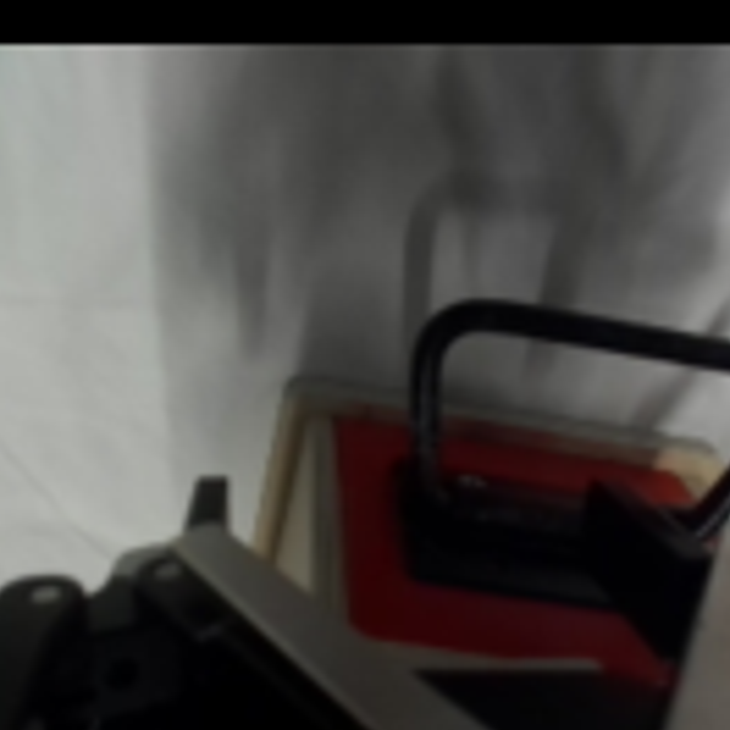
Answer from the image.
Pixel (174,439) or pixel (362,483), farther from camera? Answer in a sentence.
Answer:
Of the pair pixel (174,439) and pixel (362,483), the one farther out is pixel (174,439).
If you measured from the camera, would pixel (168,118) or pixel (174,384) be closer? Answer in a sentence.
Answer:
Looking at pixel (168,118) and pixel (174,384), the camera sits closer to pixel (168,118).
Along the viewing direction, how far away is pixel (489,434)? Answer in a sentence.
Answer:
In this image, the depth of pixel (489,434) is roughly 22.6 cm.
the depth at pixel (649,190)? Answer in a sentence.
Answer:
The distance between the lens and pixel (649,190) is 19.8 cm.
How far from the camera would you say pixel (329,395) is? Answer in a sentence.
Answer:
Pixel (329,395) appears at a camera distance of 21.5 cm.
From pixel (174,384), how far is pixel (168,118)? Answer in a sentence.
Answer:
The distance of pixel (174,384) from pixel (168,118) is about 8.3 cm.
